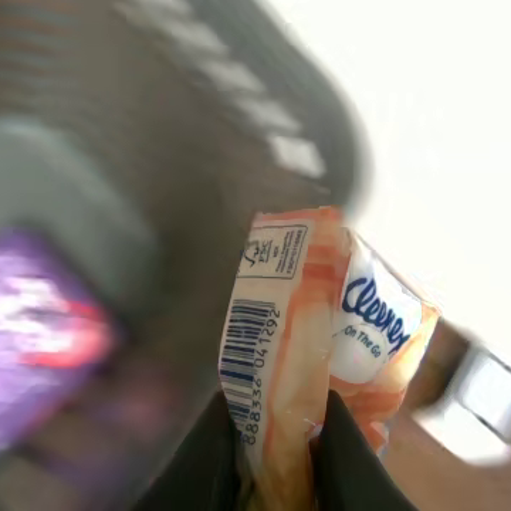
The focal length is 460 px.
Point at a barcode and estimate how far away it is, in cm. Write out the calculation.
Position in the image: (251, 312)
Edges: (234, 421), (254, 300)
Size in the image = √((254 − 234)² + (421 − 300)²) = 123 px
True size ≈ 2.0 cm
Distance from the camera = focal length × true size / size in the image = 460 × 2.0 / 123 = 7.5 cm
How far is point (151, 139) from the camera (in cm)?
39.4
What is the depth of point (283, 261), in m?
0.081
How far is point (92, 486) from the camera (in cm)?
38.2
